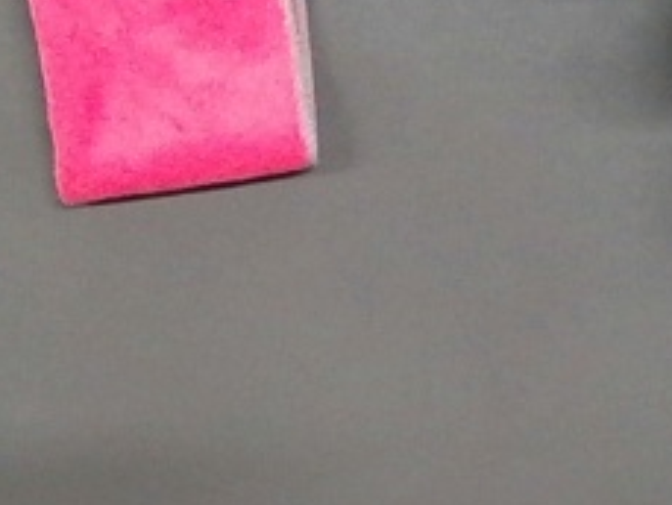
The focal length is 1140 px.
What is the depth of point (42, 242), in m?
0.55
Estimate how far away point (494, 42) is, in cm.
52.6
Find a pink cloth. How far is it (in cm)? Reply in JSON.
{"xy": [168, 19], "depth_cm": 51.2}
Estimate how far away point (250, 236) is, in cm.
54.4
